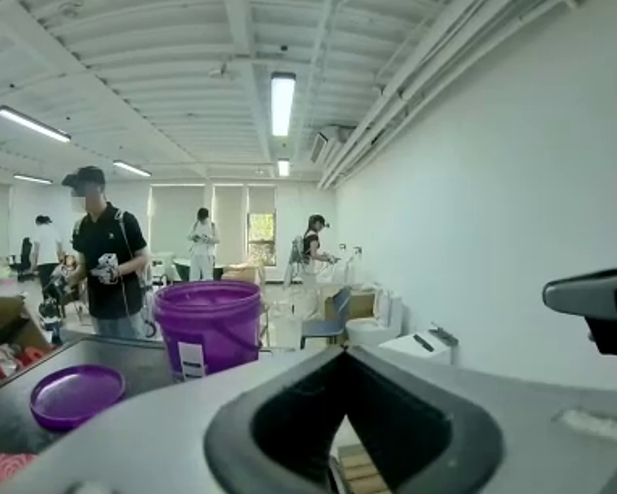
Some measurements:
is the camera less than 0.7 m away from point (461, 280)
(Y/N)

N

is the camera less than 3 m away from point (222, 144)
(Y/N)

N

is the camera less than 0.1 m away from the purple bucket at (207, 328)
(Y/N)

N

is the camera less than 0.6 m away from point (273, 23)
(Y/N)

N

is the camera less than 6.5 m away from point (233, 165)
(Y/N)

Y

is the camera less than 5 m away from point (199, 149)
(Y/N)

Y

